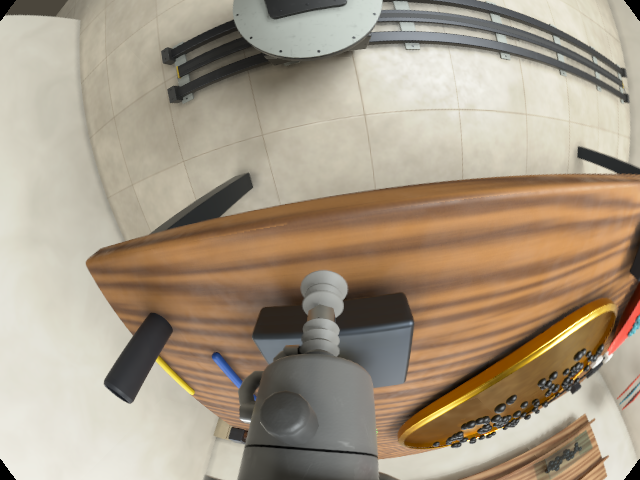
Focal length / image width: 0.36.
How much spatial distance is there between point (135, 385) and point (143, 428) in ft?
4.77

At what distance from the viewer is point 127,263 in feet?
0.85

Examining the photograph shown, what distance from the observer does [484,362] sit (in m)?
0.32

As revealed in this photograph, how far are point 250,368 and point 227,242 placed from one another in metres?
0.25

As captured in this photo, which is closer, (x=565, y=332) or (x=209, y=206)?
(x=565, y=332)

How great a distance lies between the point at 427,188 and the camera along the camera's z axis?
22.0cm

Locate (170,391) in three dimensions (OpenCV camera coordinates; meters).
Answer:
(-1.078, 1.093, 1.189)

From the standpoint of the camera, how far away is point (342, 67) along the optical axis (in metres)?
0.69

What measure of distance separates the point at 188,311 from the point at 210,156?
0.80 metres

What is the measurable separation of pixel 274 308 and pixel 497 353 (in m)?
0.41

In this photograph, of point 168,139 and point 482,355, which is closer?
point 482,355

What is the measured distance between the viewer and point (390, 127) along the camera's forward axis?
791 millimetres

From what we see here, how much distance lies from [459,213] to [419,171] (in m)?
0.76

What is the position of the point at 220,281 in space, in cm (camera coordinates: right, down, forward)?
(-11.7, 4.9, 25.5)

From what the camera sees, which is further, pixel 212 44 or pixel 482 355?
pixel 212 44

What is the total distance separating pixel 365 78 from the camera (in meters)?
0.71

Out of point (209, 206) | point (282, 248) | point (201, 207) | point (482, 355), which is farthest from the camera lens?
point (209, 206)

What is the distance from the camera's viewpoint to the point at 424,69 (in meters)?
0.66

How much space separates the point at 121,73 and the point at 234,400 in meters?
1.49

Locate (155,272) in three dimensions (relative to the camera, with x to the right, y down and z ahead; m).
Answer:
(-0.222, 0.044, 0.259)

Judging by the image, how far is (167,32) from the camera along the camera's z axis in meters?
0.59

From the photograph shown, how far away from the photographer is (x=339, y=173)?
893mm

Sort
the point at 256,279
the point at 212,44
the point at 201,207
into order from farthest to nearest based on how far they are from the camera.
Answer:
1. the point at 212,44
2. the point at 201,207
3. the point at 256,279
